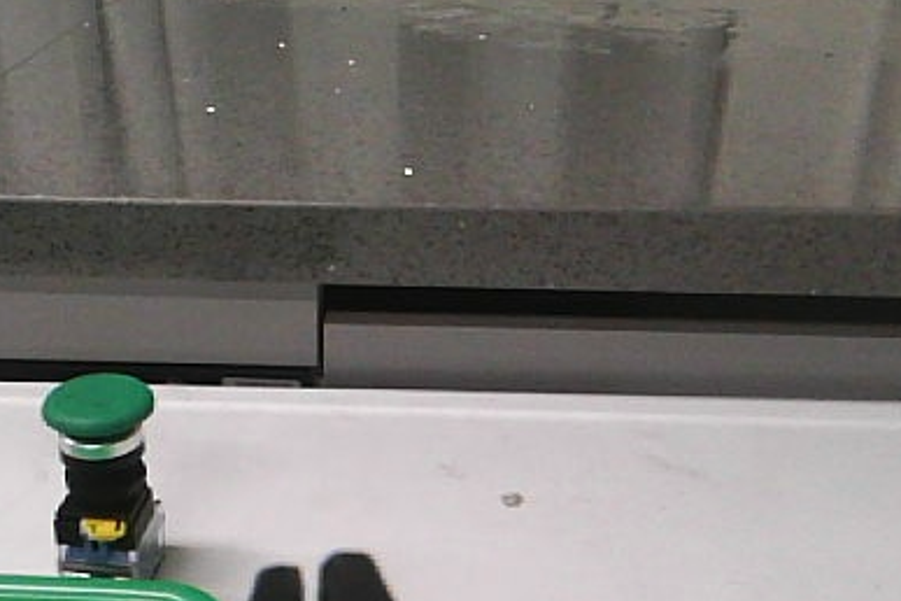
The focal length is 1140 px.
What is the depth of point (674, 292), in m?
0.520
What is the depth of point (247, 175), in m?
0.550
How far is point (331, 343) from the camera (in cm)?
56.0
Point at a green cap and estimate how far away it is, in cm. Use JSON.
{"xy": [103, 406], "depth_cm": 38.9}
